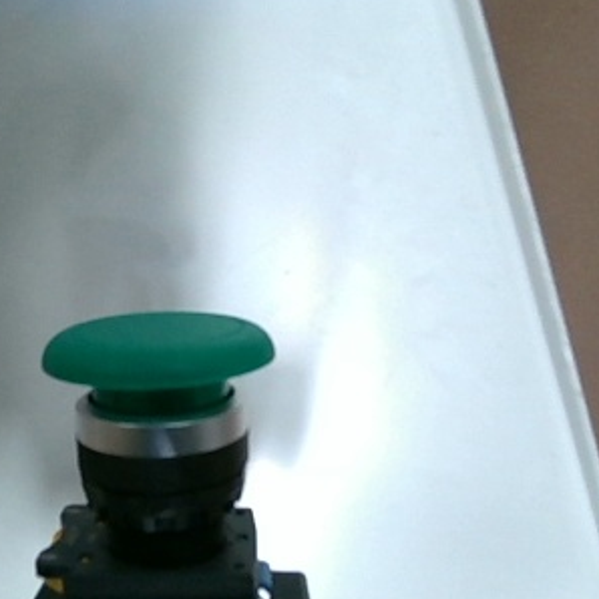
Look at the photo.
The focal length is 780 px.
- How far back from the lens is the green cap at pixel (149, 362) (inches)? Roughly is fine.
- approximately 5 inches
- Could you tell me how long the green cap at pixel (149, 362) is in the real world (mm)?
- approximately 38 millimetres
